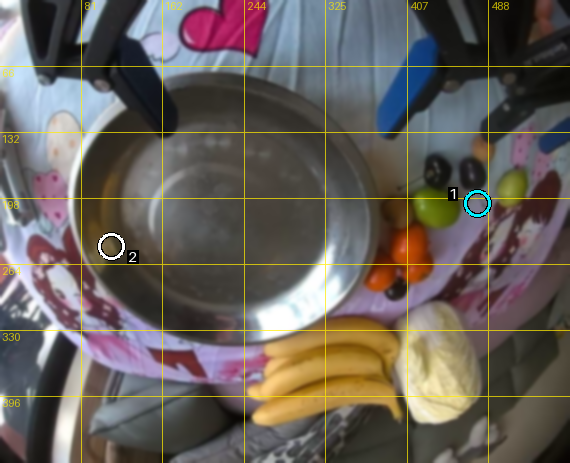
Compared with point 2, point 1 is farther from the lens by 3 cm.
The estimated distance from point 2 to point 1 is 37 cm.
